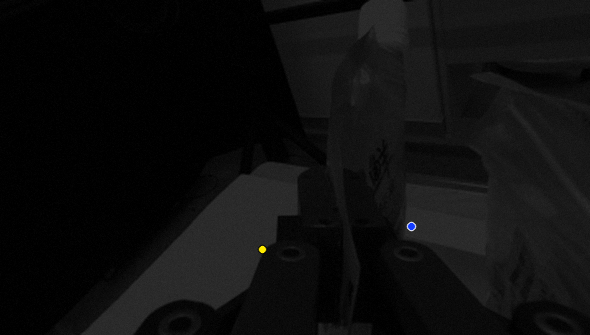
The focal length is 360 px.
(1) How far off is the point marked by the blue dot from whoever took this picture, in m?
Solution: 0.44 m from the camera.
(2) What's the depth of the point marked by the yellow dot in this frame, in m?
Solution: It's 0.49 m away.
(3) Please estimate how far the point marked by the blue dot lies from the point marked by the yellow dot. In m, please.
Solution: About 0.20 m apart.
